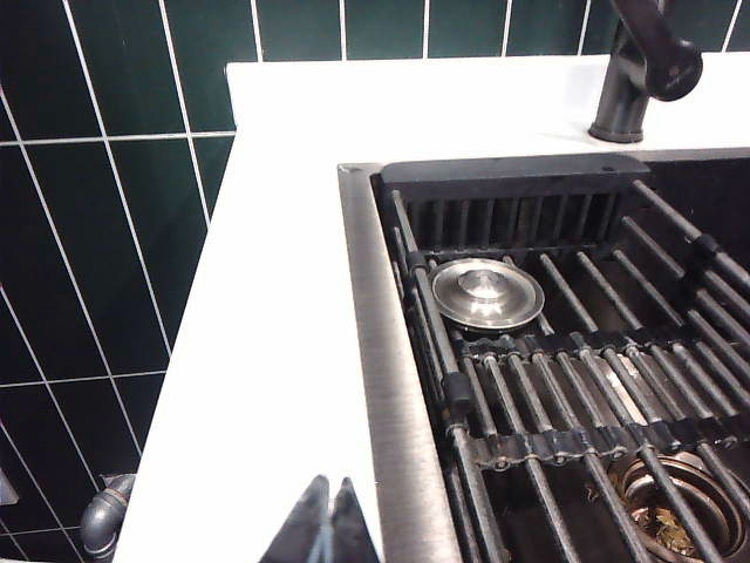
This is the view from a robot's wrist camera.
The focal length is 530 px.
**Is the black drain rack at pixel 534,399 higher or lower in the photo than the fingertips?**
higher

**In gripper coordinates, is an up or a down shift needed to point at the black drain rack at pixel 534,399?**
down

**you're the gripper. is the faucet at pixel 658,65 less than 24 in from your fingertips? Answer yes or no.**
yes

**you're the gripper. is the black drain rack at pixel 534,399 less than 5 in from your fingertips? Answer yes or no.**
no

